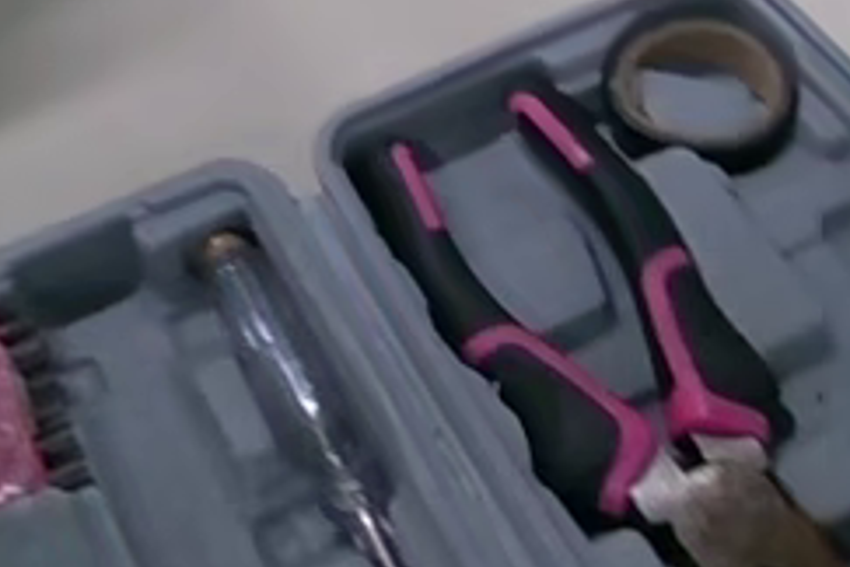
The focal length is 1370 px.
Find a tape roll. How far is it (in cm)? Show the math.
Pixel: (666, 43)
Endpoints: (612, 52), (796, 118)
Apparent span = √((796 − 612)² + (118 − 52)²) = 195 px
Actual span ≈ 4.4 cm
Depth = focal length × actual span / apparent span = 1370 × 4.4 / 195 = 30.9 cm
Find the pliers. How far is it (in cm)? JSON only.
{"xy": [753, 558], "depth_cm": 24.2}
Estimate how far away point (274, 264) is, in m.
0.300
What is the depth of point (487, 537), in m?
0.252
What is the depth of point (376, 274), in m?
0.290
